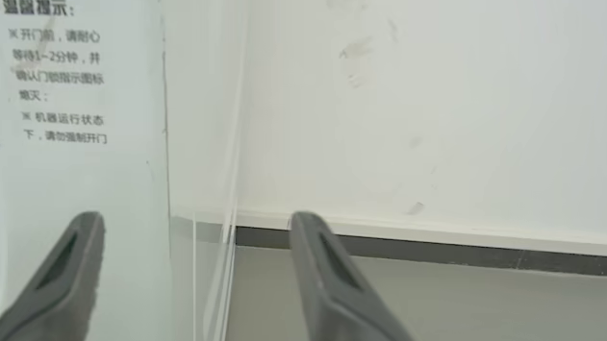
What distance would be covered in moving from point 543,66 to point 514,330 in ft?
1.294

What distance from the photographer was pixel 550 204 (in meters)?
0.873

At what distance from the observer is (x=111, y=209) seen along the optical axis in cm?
16.2

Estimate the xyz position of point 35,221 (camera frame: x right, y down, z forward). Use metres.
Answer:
(-0.101, 0.019, 0.163)

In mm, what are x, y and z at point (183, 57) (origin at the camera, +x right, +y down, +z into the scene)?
(-44, -42, 172)

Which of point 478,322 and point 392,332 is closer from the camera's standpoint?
point 392,332

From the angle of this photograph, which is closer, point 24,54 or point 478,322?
point 24,54

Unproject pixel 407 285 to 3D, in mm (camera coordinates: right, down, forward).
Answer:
(171, 197, 856)

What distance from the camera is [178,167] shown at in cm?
17.4

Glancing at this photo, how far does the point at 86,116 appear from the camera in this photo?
146 mm

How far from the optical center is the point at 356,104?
79.3 cm

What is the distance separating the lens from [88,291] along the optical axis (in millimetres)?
85

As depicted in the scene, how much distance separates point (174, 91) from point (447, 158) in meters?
0.724

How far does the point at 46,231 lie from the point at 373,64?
66.1cm

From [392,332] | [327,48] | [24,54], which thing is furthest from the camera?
[327,48]

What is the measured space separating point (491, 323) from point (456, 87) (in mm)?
366

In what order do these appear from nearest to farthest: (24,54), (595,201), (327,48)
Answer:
(24,54), (327,48), (595,201)

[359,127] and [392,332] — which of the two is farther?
[359,127]

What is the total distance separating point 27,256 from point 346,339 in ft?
0.475

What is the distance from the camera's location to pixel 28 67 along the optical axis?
13.7 cm

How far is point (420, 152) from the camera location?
2.711 ft

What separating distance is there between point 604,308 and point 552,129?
0.311m

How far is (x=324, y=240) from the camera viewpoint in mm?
104
